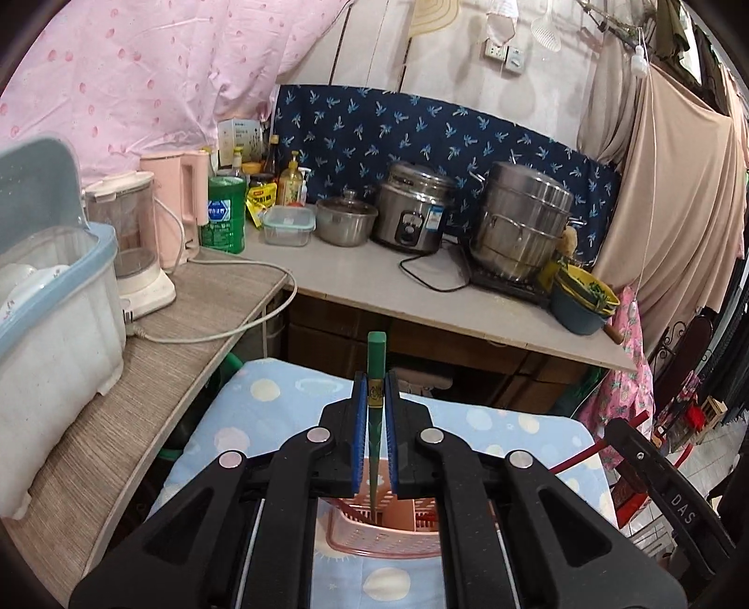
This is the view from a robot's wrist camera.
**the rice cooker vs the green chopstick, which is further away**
The rice cooker.

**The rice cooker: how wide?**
Roughly 22.4 cm.

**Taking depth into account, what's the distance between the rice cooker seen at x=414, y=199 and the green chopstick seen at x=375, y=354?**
Roughly 75.5 cm.

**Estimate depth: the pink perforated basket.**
Roughly 16.0 cm.

